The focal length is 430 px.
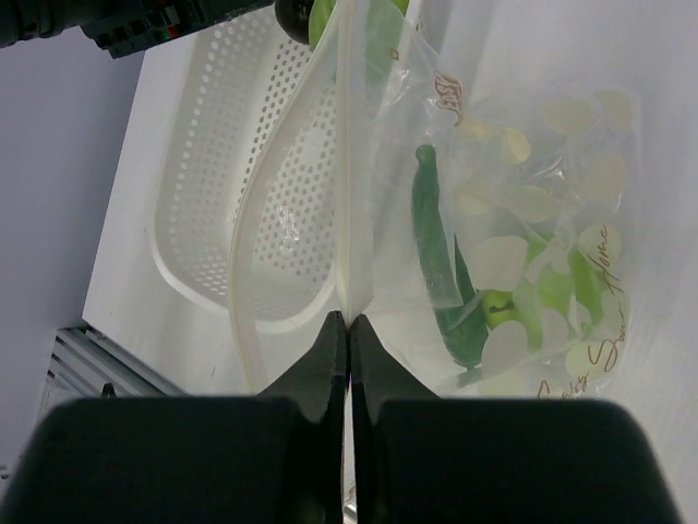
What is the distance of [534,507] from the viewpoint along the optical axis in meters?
0.029

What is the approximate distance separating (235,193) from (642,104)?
0.404 meters

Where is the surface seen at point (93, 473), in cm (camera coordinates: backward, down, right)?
(-3.1, 1.5, -1.9)

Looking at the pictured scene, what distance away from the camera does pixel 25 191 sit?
57.2 cm

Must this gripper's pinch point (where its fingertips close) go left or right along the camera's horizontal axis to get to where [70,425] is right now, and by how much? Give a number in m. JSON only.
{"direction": "left", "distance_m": 0.020}

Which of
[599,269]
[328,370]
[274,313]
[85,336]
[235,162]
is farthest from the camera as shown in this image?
[85,336]

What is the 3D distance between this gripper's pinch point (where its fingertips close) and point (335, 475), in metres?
0.089

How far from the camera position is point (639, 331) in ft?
1.022

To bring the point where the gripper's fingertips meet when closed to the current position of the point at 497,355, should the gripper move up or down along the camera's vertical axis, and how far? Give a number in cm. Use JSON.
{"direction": "down", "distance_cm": 4.9}

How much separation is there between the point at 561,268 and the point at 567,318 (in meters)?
0.037

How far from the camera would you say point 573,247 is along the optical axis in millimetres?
316

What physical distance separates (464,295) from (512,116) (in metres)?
0.154

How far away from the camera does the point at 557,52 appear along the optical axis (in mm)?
344

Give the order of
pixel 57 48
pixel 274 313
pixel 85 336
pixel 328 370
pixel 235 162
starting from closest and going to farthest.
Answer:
1. pixel 328 370
2. pixel 274 313
3. pixel 235 162
4. pixel 57 48
5. pixel 85 336

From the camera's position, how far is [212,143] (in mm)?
470

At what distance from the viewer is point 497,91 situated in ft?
1.200

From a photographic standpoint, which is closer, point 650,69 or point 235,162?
point 650,69

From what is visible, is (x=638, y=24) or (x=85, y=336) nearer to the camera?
(x=638, y=24)

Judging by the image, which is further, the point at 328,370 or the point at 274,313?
the point at 274,313

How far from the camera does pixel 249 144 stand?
1.616 feet

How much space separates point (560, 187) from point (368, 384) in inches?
11.72

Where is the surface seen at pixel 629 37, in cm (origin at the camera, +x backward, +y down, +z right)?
(-32.1, -17.4, 21.0)

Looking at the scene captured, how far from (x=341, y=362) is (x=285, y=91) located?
17.21 inches

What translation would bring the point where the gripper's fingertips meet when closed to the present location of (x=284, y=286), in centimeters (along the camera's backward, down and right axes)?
(-30.9, 0.2, -7.3)

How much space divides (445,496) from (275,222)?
45.5 cm

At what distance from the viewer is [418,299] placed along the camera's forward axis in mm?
344

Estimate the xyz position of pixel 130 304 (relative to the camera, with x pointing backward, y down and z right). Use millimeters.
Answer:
(-594, 52, -313)
